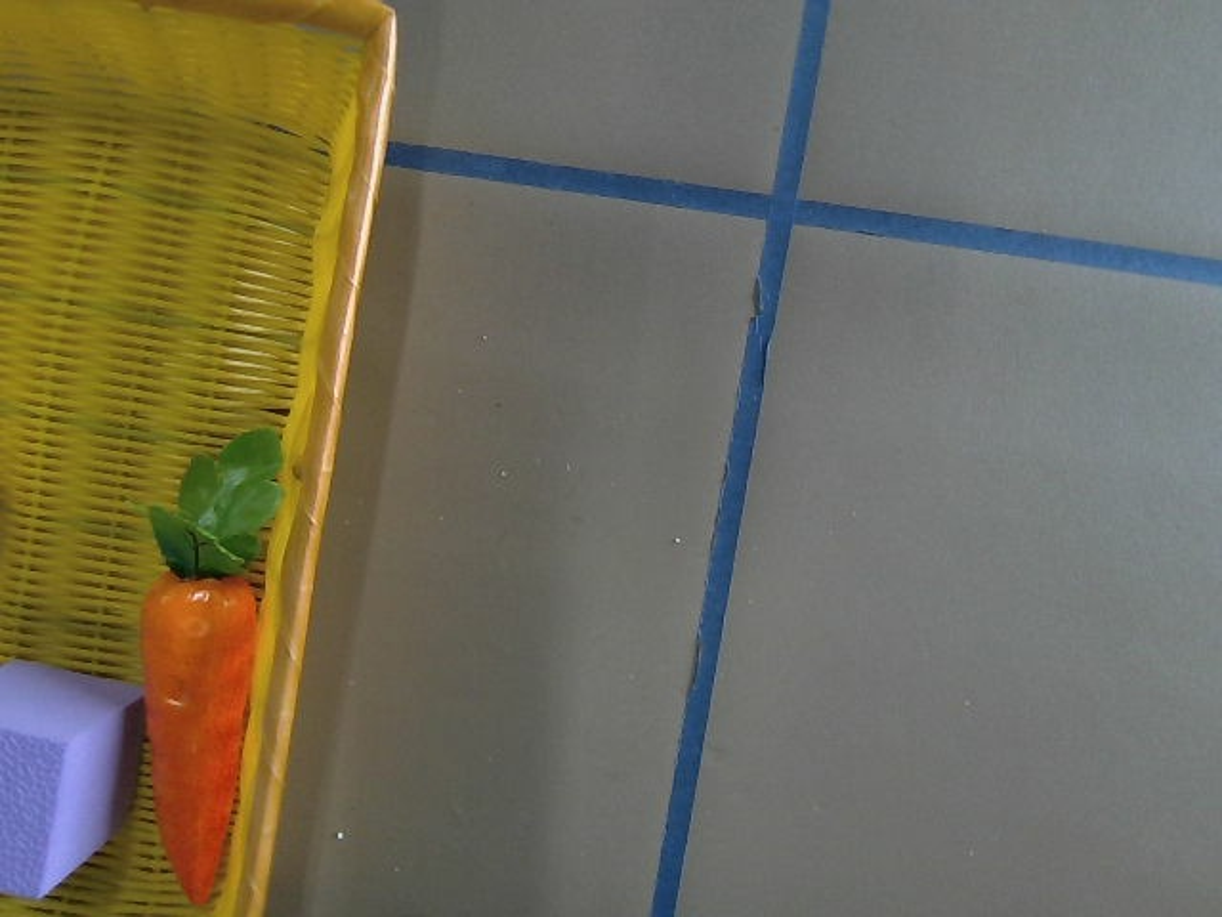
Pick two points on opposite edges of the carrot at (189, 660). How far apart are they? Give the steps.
Actual span ≈ 16.0 cm
Endpoints: (162, 842), (222, 451)
Span in the image = sqrt((222 - 162)^2 + (842 - 451)^2) = 396 px
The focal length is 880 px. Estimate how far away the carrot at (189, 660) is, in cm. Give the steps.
Depth = focal length * actual span / span in the image = 880 * 16.0 / 396 = 35.6 cm
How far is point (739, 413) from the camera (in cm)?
36.2
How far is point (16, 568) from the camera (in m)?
0.37
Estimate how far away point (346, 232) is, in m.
0.30
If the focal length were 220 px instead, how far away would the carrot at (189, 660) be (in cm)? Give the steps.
Depth = focal length * actual span / span in the image = 220 * 16.0 / 396 = 8.9 cm
